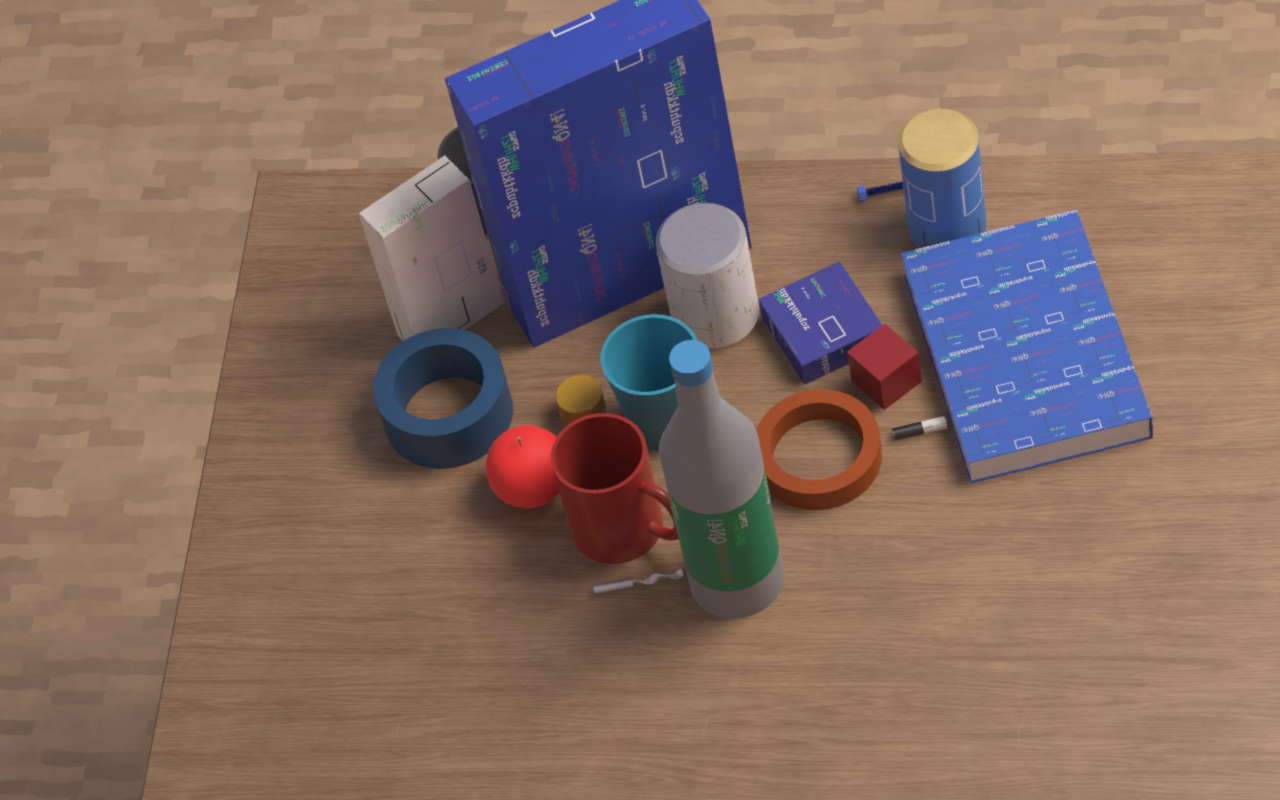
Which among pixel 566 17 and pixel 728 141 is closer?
pixel 728 141

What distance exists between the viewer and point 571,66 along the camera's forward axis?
9.186 ft

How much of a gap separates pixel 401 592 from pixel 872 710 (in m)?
0.401

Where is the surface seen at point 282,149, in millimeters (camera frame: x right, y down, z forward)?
(-418, -293, 4190)

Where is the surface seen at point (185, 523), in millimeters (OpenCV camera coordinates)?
(-495, 134, 3897)

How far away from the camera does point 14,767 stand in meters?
3.744

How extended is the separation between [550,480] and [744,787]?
1.019ft

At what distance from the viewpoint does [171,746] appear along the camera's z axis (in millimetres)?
2836

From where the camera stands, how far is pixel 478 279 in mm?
3004

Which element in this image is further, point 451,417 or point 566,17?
point 566,17

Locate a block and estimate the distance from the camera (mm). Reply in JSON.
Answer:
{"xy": [884, 366], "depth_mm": 2905}

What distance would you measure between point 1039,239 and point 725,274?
27.1 cm

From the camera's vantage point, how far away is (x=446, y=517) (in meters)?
2.928

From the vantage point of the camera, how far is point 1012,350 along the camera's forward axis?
9.550 ft

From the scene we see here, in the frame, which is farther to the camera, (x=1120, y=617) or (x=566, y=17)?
(x=566, y=17)

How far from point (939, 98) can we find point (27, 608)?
117.9cm

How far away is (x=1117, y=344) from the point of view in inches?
114.17

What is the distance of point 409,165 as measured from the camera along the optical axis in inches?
163.37
